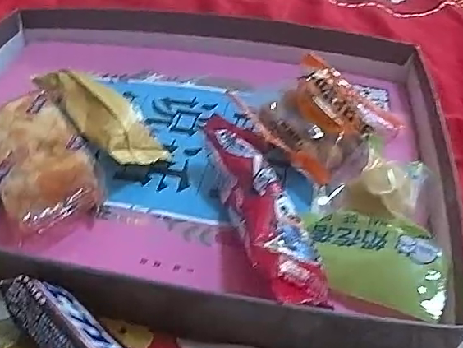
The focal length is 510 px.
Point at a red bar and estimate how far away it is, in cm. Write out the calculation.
Location: (265, 223)
Opposite edges: (235, 228), (291, 200)
Size in the image = √((291 − 235)² + (228 − 200)²) = 63 px
Real size ≈ 2.6 cm
Depth = focal length × real size ÷ size in the image = 510 × 2.6 ÷ 63 = 21.0 cm
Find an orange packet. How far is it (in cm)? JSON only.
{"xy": [323, 122], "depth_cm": 24.3}
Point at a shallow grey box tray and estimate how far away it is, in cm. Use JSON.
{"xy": [175, 321], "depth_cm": 18.8}
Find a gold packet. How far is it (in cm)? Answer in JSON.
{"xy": [101, 116], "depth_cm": 25.4}
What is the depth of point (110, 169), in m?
0.260
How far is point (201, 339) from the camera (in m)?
0.192
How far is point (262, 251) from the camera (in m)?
0.186
